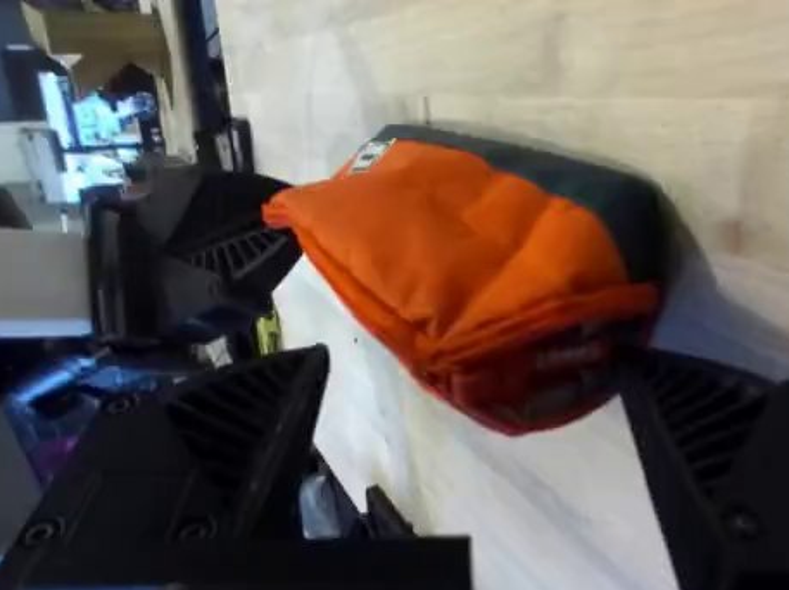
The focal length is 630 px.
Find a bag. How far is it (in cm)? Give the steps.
Location: (482, 242)
Endpoints: (390, 347), (577, 161)
Apparent span = sqrt((577 - 390)**2 + (347 - 161)**2) = 264 px
Actual span ~ 9.6 cm
Depth = focal length * actual span / apparent span = 630 * 9.6 / 264 = 22.9 cm
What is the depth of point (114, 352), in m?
0.335
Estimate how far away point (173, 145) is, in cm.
250.5
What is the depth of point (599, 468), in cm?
27.0
